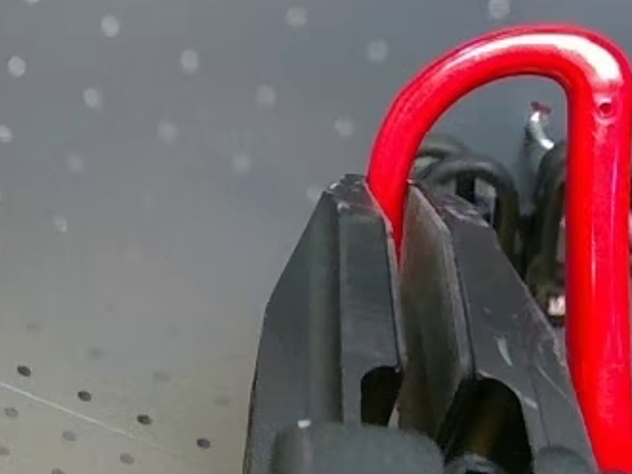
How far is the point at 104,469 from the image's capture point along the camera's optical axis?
0.303 m

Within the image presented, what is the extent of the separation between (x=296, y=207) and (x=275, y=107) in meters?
0.032

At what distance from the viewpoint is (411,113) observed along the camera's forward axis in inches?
4.37

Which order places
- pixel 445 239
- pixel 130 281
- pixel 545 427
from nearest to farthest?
pixel 545 427
pixel 445 239
pixel 130 281

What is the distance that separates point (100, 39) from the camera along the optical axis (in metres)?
0.203

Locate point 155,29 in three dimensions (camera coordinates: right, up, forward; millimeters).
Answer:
(-43, 56, 199)

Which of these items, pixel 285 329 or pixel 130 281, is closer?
pixel 285 329

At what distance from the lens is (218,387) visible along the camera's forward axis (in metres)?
0.269

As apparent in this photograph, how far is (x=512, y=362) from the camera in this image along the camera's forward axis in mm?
77

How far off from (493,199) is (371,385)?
0.370ft

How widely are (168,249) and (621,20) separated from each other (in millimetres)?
147

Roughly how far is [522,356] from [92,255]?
19.2cm

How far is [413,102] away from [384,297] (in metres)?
0.038

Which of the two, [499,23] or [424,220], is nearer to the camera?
[424,220]

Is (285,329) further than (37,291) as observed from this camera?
No

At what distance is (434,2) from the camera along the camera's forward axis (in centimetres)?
18.4

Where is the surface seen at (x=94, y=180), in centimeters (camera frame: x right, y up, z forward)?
(-6.7, 1.7, 23.0)

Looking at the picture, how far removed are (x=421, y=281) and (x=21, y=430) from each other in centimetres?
24.6

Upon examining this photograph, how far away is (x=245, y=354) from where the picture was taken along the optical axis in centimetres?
25.9

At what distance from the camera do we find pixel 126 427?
0.944 feet

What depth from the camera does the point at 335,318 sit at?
83mm

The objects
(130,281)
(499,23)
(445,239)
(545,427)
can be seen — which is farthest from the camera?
(130,281)

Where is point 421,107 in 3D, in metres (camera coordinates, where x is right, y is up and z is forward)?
(0.015, 0.019, 0.111)
